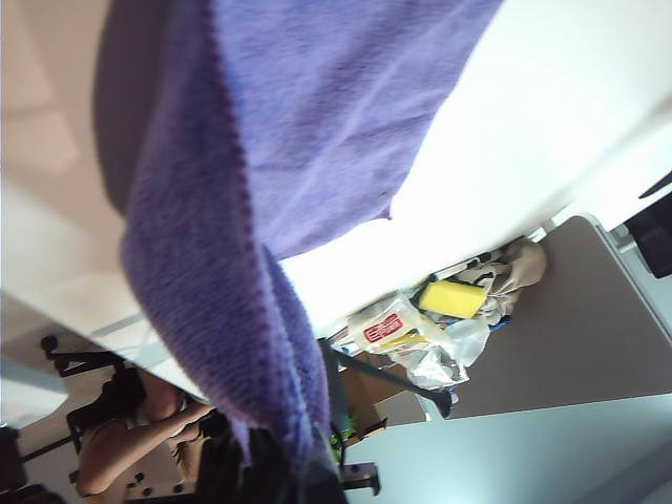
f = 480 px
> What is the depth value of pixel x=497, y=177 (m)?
0.481m.
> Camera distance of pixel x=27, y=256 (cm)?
23.6cm.
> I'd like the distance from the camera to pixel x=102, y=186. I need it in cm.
21.4cm.
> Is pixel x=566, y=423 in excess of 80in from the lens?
Yes.
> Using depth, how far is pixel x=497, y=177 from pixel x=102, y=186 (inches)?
14.9in.
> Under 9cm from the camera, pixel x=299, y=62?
No.
